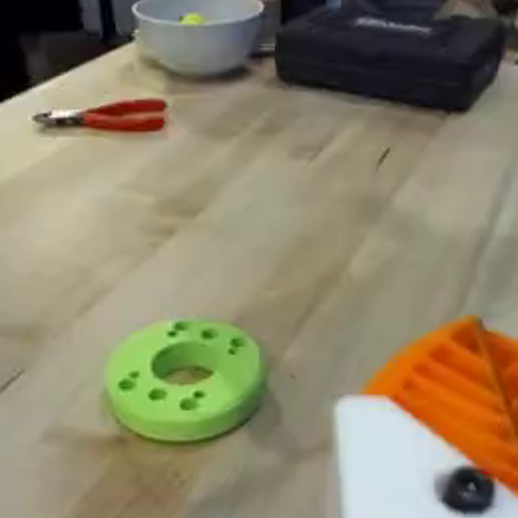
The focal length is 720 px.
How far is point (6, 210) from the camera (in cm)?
59.3
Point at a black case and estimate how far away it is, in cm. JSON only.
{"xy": [419, 64], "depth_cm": 76.1}
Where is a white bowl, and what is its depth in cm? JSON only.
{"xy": [208, 48], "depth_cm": 80.5}
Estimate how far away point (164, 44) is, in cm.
80.6
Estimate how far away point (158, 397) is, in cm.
39.2
